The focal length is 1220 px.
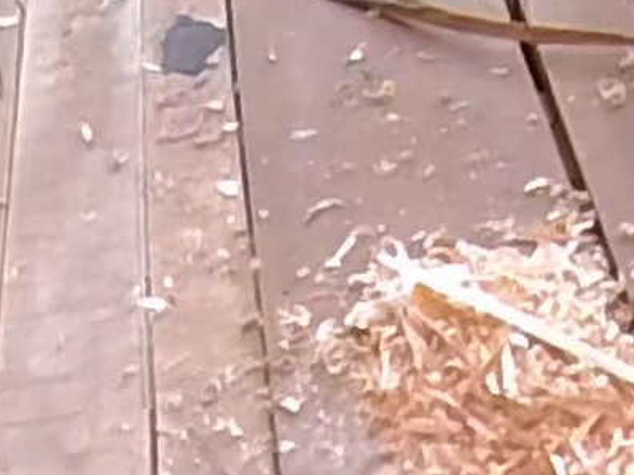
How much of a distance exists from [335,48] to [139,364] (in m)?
0.27

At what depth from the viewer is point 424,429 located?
615mm

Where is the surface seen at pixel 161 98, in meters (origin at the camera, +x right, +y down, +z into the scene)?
(-0.105, -0.094, 0.834)

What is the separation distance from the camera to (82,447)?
0.64 meters

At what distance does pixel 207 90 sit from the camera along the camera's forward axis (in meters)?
0.84

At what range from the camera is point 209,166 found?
0.79 meters

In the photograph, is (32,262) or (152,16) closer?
(32,262)

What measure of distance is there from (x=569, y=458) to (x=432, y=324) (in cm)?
10.3

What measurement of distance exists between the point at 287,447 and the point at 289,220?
0.16m

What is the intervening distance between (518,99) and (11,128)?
0.34 meters

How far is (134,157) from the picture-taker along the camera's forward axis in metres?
0.80

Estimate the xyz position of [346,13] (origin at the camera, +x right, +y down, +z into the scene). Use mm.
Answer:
(21, -155, 856)

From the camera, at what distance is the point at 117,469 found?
613 mm

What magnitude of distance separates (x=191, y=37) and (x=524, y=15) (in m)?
0.23

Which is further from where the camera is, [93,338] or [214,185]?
[214,185]

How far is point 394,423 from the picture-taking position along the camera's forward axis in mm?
622

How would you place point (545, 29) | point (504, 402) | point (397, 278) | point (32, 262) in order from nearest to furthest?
point (504, 402) < point (397, 278) < point (32, 262) < point (545, 29)

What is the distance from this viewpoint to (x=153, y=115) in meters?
0.82

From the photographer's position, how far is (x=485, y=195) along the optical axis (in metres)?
0.74

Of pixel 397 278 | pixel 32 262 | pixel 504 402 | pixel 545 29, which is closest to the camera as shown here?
pixel 504 402

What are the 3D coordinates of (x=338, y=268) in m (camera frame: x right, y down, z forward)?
(0.012, 0.018, 0.704)

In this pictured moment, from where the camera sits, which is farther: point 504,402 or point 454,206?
point 454,206

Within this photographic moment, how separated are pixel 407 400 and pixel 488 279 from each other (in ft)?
0.29
